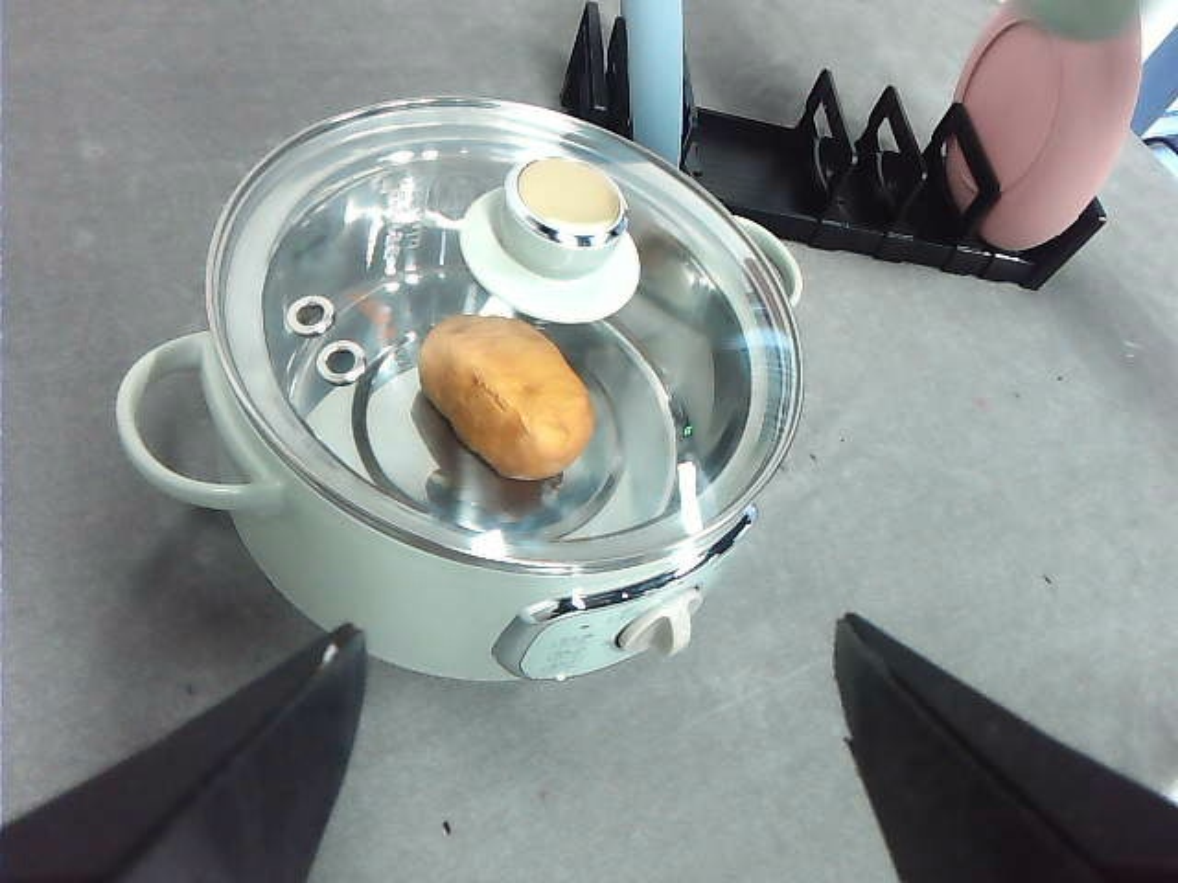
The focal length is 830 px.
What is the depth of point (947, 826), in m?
0.094
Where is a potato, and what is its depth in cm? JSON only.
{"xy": [497, 378], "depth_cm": 37.1}
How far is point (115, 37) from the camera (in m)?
0.561
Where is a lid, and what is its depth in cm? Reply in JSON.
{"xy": [337, 262], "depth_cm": 38.2}
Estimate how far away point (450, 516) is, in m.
0.400
